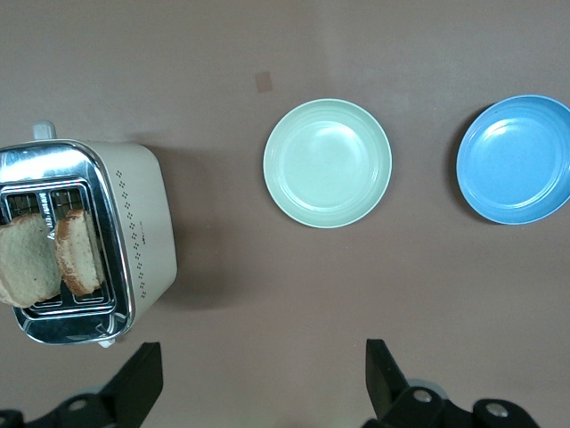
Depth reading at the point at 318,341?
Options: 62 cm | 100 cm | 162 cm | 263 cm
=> 62 cm
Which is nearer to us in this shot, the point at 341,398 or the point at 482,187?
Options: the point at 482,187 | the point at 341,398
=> the point at 482,187
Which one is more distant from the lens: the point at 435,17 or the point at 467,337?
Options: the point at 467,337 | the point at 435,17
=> the point at 467,337
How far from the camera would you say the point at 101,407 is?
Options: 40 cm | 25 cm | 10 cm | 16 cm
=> 10 cm
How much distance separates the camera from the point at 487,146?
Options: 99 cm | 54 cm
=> 54 cm
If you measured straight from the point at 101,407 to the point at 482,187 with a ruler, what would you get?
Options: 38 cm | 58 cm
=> 58 cm
